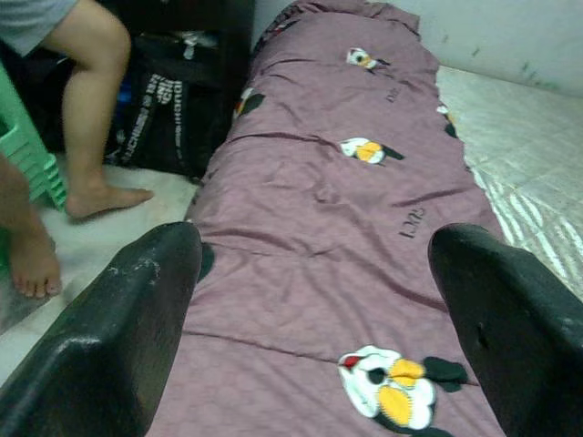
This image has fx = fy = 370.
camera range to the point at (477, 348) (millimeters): 79
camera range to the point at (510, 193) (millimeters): 761
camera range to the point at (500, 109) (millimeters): 1097
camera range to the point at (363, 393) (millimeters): 370
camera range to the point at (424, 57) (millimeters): 1124
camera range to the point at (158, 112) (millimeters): 1061
